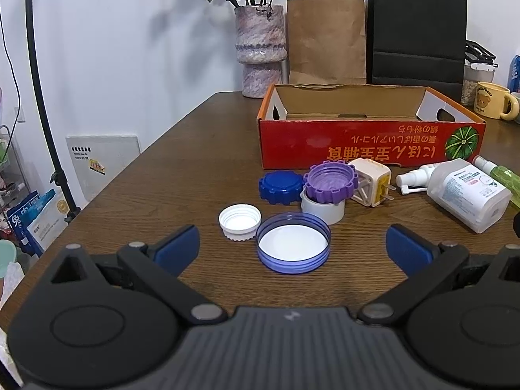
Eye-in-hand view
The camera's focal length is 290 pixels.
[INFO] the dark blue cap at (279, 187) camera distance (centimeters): 33.0
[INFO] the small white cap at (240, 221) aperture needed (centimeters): 4.1
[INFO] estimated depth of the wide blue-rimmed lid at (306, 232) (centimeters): 27.7
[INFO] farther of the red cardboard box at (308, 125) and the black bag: black bag
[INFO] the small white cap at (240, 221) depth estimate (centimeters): 28.0
